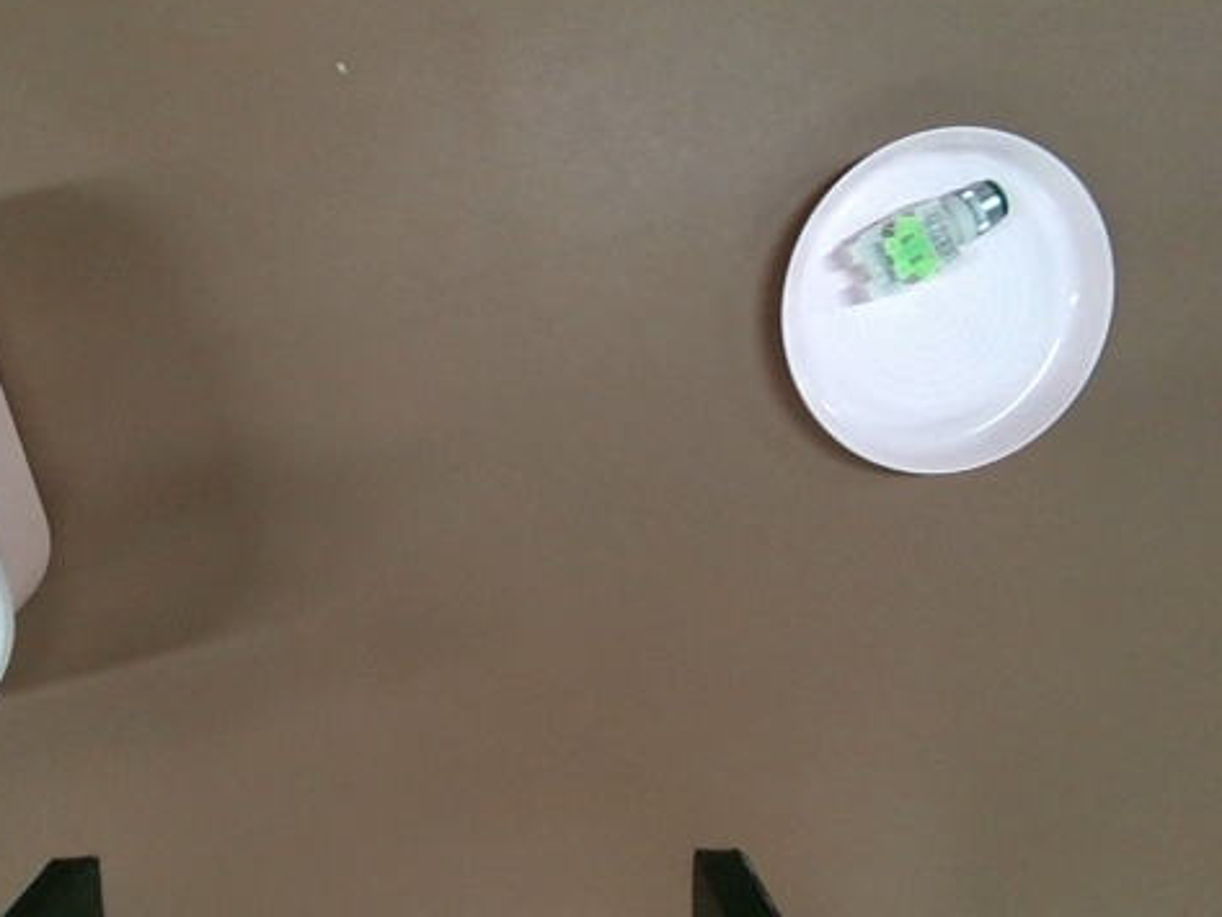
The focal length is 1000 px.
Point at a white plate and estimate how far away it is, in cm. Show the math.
Position in the image: (939, 375)
Endpoints: (948, 130), (948, 471)
Span in pixels = 471 − 130 = 341 px
Physical span ≈ 18.4 cm
Distance from the camera = focal length × physical span / span in pixels = 1000 × 18.4 / 341 = 54.0 cm
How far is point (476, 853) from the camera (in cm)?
60.8
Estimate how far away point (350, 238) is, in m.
0.532
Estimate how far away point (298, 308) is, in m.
0.538
